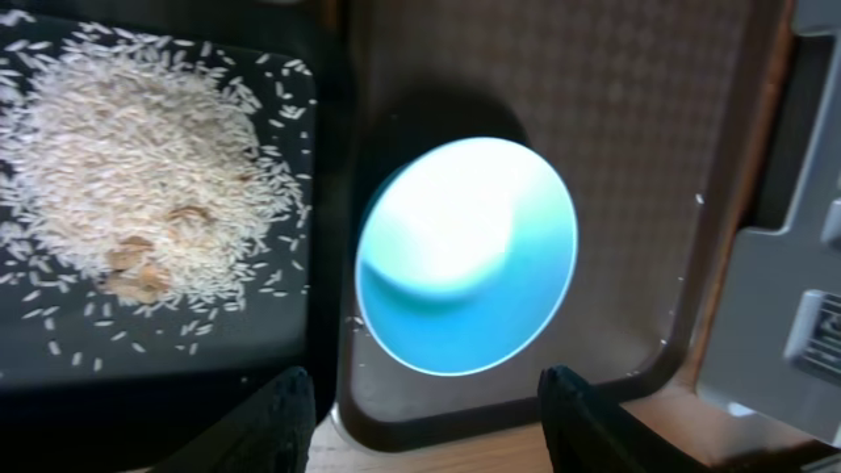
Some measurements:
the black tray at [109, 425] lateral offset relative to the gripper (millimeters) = 147 to the left
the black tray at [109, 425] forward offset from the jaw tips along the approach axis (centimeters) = 6.9
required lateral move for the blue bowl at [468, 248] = right
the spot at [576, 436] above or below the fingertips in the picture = below
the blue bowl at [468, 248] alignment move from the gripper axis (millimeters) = 27 to the right, 45 down
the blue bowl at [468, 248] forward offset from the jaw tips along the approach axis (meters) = 0.154
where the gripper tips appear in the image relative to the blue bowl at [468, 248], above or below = below
